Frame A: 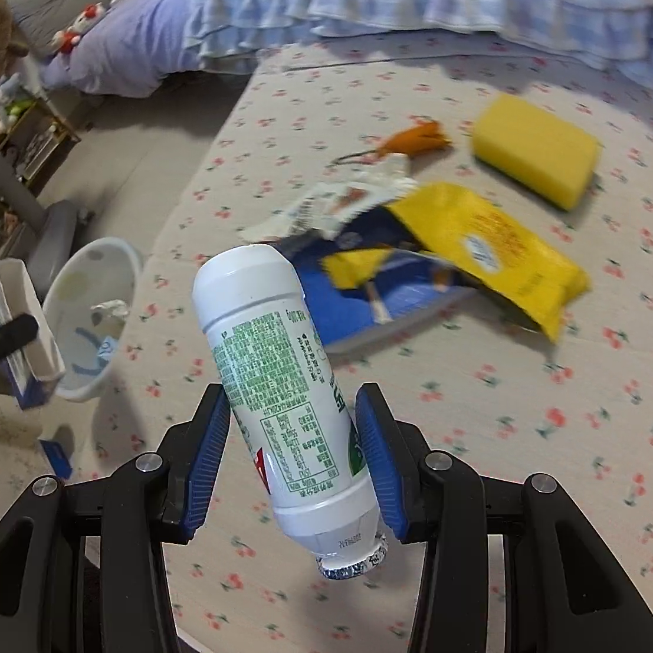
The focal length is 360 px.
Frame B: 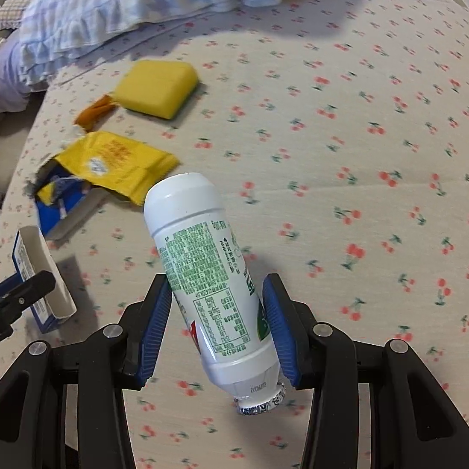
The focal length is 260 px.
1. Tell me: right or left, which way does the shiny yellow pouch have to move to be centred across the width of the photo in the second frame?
Right.
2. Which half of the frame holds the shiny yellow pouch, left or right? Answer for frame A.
Right.
